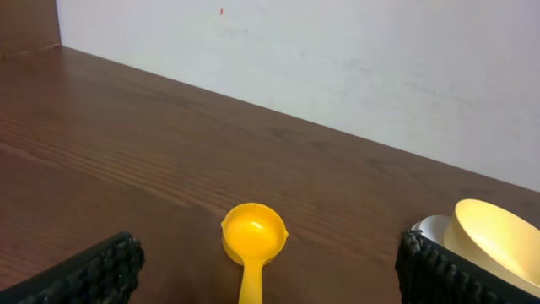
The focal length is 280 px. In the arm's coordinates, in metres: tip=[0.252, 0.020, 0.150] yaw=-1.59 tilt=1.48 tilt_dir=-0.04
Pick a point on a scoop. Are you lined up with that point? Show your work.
Scoop: pixel (252, 230)
Going straight down, the gripper lands: below the image
Error right in the image ≈ 0.019 m
Error up in the image ≈ 0.152 m
Image right, in the arm's axes = (cos(yaw), sin(yaw)) = (cos(-1.59), sin(-1.59)) = (-0.019, -1.000)
Image up, in the arm's axes = (-sin(yaw), cos(yaw)) = (1.000, -0.019)
Move = error right × image right + error up × image up = 0.019 × (-0.019, -1.000) + 0.152 × (1.000, -0.019) = (0.152, -0.022) m
Goal = tip + move = (0.252, 0.020) + (0.152, -0.022) = (0.404, -0.002) m
Length of the move = √(0.152² + (-0.022)²) = 0.154 m
Lined up (within 0.02 m)? 0.154 ≥ 0.02, so no
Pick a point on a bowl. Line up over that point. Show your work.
Bowl: pixel (498, 241)
Going straight down, the gripper lands: below the image
Error right in the image ≈ 0.311 m
Error up in the image ≈ 0.161 m
Image right, in the arm's axes = (cos(yaw), sin(yaw)) = (cos(-1.59), sin(-1.59)) = (-0.019, -1.000)
Image up, in the arm's axes = (-sin(yaw), cos(yaw)) = (1.000, -0.019)
Move = error right × image right + error up × image up = 0.311 × (-0.019, -1.000) + 0.161 × (1.000, -0.019) = (0.155, -0.314) m
Goal = tip + move = (0.252, 0.020) + (0.155, -0.314) = (0.407, -0.294) m
Length of the move = √(0.155² + (-0.314)²) = 0.350 m
Lined up to begin with (within 0.02 m)? 0.350 ≥ 0.02, so no
